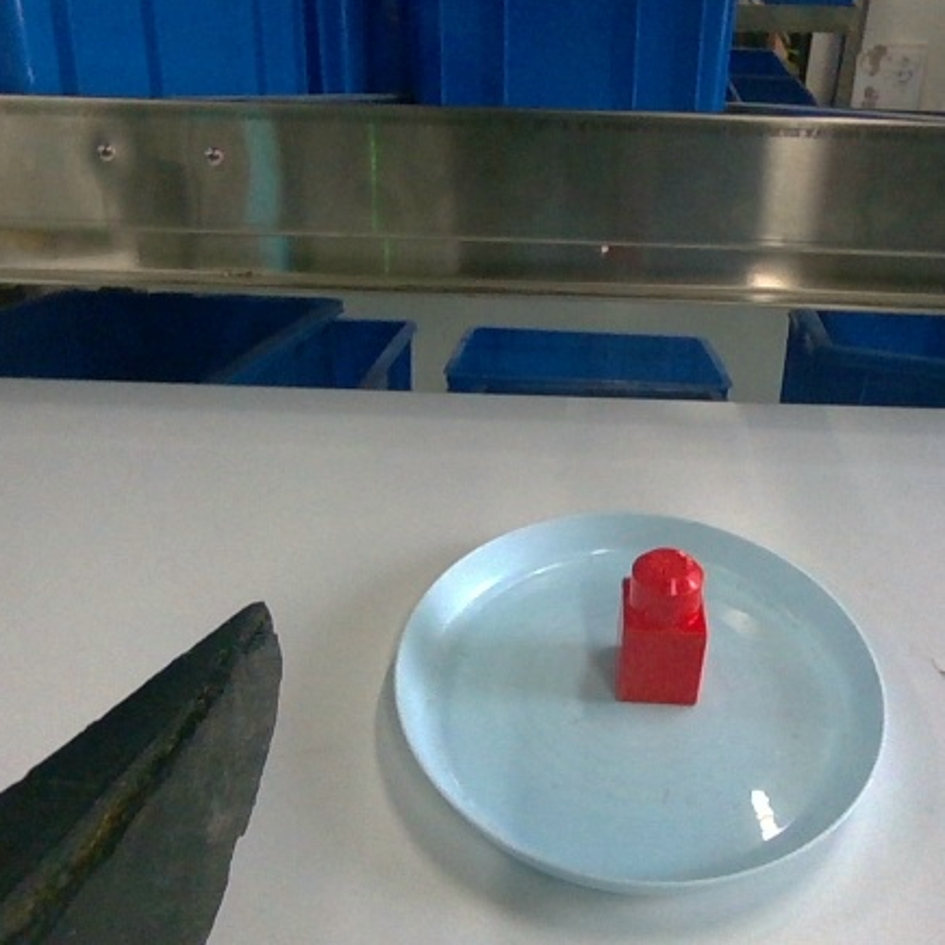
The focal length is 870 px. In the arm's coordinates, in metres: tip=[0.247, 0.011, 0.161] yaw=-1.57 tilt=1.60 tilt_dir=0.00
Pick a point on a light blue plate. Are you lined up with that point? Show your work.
Light blue plate: pixel (615, 794)
Where the gripper would land if it went straight down: below the image
Offset right in the image ≈ 0.011 m
Offset up in the image ≈ 0.126 m
Image right, in the arm's axes = (cos(yaw), sin(yaw)) = (cos(-1.57), sin(-1.57)) = (0.001, -1.000)
Image up, in the arm's axes = (-sin(yaw), cos(yaw)) = (1.000, 0.001)
Move = offset right * image right + offset up * image up = 0.011 * (0.001, -1.000) + 0.126 * (1.000, 0.001) = (0.126, -0.011) m
Target = tip + move = (0.247, 0.011) + (0.126, -0.011) = (0.373, 0.000) m
Distance to move = sqrt(0.126^2 + (-0.011)^2) = 0.126 m
Lined up (within 0.02 m)? 0.126 >= 0.02, so no
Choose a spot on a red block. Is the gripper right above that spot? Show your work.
Red block: pixel (663, 631)
Where the gripper would land if it went straight down: below the image
Offset right in the image ≈ 0.028 m
Offset up in the image ≈ 0.169 m
Image right, in the arm's axes = (cos(yaw), sin(yaw)) = (cos(-1.57), sin(-1.57)) = (0.001, -1.000)
Image up, in the arm's axes = (-sin(yaw), cos(yaw)) = (1.000, 0.001)
Move = offset right * image right + offset up * image up = 0.028 * (0.001, -1.000) + 0.169 * (1.000, 0.001) = (0.169, -0.028) m
Target = tip + move = (0.247, 0.011) + (0.169, -0.028) = (0.416, -0.017) m
Distance to move = sqrt(0.169^2 + (-0.028)^2) = 0.171 m
Lined up (within 0.02 m)? 0.171 >= 0.02, so no
